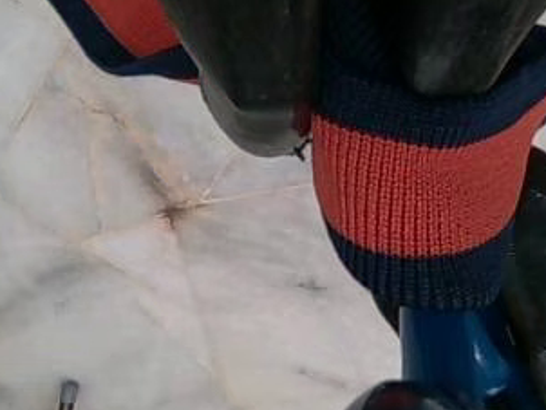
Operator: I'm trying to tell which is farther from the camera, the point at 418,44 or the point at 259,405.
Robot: the point at 259,405
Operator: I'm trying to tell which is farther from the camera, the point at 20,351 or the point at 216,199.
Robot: the point at 20,351
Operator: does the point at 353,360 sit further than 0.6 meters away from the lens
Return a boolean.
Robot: true
